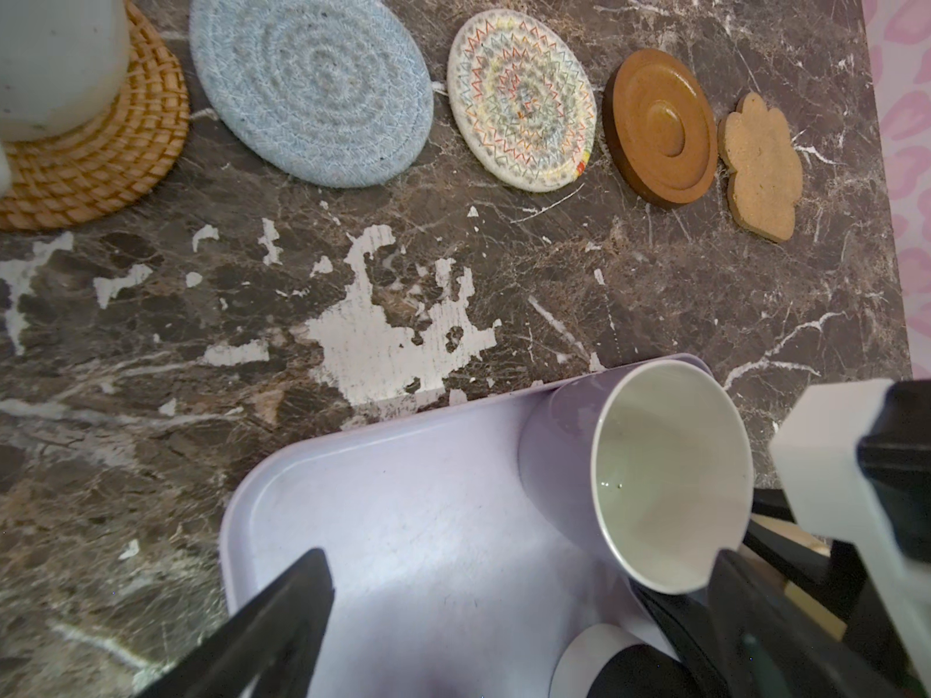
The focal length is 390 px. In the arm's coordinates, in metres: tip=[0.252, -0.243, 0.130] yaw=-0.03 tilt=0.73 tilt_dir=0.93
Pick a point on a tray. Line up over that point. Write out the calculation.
Tray: at (467, 597)
Spot straight below the gripper: (405, 481)
Gap right in the picture ≈ 0.035 m
Gap up in the picture ≈ -0.061 m
Picture right, in the arm's axes = (cos(yaw), sin(yaw)) = (cos(-0.03), sin(-0.03)) = (1.000, -0.030)
Picture up, in the arm's axes = (-sin(yaw), cos(yaw)) = (0.030, 1.000)
Move = gap right × picture right + gap up × picture up = 0.035 × (1.000, -0.030) + (-0.061) × (0.030, 1.000) = (0.033, -0.062) m
New position = tip + move = (0.252, -0.243) + (0.033, -0.062) = (0.285, -0.305) m
Distance to move = √(0.033² + (-0.062)²) = 0.070 m
Lined up already (within 0.02 m)? 0.070 ≥ 0.02, so no
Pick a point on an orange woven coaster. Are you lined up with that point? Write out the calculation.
Orange woven coaster: at (83, 173)
Spot straight below the gripper: (405, 481)
Gap right in the picture ≈ -0.127 m
Gap up in the picture ≈ 0.120 m
Picture right, in the arm's axes = (cos(yaw), sin(yaw)) = (cos(-0.03), sin(-0.03)) = (1.000, -0.030)
Picture up, in the arm's axes = (-sin(yaw), cos(yaw)) = (0.030, 1.000)
Move = gap right × picture right + gap up × picture up = -0.127 × (1.000, -0.030) + 0.120 × (0.030, 1.000) = (-0.123, 0.124) m
New position = tip + move = (0.252, -0.243) + (-0.123, 0.124) = (0.129, -0.119) m
Distance to move = √((-0.123)² + 0.124²) = 0.175 m
Lined up (within 0.02 m)? 0.175 ≥ 0.02, so no
